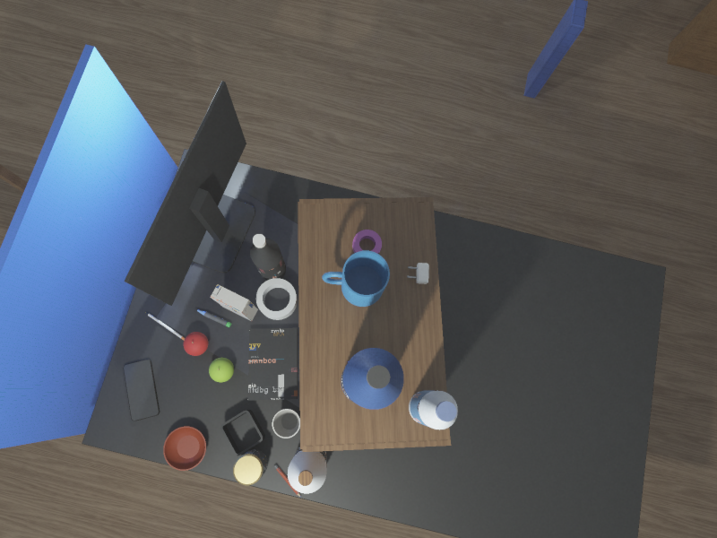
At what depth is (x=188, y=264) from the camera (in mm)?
1393

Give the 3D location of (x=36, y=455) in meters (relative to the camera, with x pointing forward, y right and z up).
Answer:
(2.180, -1.345, -0.776)

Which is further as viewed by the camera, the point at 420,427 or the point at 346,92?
the point at 346,92

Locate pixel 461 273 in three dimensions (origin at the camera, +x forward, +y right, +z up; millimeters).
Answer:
(1543, 303, -15)

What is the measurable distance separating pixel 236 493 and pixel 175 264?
1303 millimetres

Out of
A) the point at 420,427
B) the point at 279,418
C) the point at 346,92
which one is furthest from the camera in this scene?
the point at 346,92

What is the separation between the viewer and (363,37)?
8.885 ft

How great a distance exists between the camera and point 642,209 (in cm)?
257.0

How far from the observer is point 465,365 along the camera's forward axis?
1483 millimetres

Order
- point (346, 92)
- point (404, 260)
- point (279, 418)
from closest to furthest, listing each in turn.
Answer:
point (404, 260) < point (279, 418) < point (346, 92)

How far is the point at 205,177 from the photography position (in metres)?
1.289

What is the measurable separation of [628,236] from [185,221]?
2.145m

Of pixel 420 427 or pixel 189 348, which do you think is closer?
pixel 420 427

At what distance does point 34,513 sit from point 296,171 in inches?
71.99

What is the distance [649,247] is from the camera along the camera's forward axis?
2.527 meters

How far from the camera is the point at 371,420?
0.970 meters

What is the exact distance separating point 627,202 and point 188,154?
2.221 metres

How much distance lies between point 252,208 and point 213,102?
412 mm

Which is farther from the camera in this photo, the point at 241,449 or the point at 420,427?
the point at 241,449

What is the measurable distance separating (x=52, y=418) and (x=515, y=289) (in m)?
1.323

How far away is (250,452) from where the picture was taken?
1.331 meters

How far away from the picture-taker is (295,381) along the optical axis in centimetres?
143.0

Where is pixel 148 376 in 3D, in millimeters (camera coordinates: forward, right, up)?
(1424, -573, -292)
